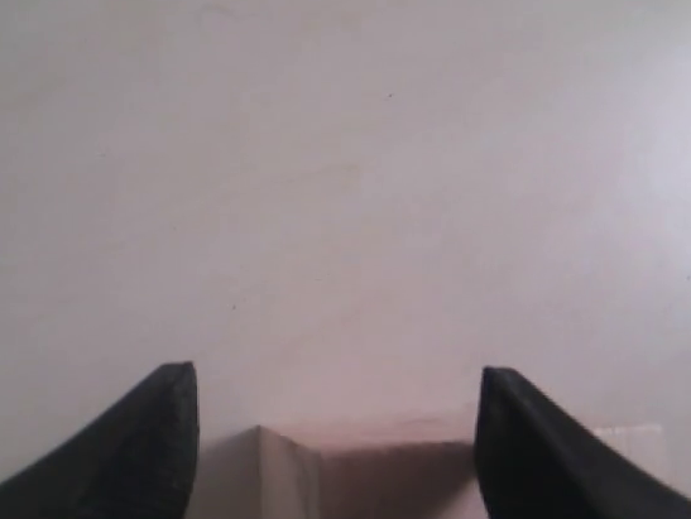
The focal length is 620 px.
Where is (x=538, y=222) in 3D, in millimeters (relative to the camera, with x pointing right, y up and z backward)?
(72, 14, -232)

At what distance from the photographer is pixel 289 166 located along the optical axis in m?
0.209

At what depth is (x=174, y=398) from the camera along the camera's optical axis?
0.102 meters

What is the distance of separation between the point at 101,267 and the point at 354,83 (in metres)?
0.106

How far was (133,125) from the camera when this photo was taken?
197 mm

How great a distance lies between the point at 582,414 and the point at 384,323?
0.262ft

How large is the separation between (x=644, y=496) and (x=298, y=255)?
141 millimetres

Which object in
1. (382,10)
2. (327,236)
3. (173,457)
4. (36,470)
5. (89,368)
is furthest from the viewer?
(382,10)

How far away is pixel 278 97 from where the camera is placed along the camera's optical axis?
0.212 metres

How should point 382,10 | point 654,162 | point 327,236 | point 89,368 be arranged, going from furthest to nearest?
point 654,162, point 382,10, point 327,236, point 89,368

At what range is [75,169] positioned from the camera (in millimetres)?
190

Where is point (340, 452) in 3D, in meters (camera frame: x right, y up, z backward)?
(-0.001, -0.037, -0.122)

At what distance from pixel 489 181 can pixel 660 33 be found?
109 mm

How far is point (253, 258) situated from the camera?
0.200 m

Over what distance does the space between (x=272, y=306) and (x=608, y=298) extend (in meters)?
0.127

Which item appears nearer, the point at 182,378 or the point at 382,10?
the point at 182,378

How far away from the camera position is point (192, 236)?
0.196 m

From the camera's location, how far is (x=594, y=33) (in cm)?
25.4

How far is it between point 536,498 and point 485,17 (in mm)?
198

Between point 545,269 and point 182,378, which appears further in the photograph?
point 545,269

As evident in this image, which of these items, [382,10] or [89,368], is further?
[382,10]

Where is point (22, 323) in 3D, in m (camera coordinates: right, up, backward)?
(-0.092, -0.018, -0.178)

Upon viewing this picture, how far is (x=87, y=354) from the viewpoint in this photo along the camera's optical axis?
0.182 m
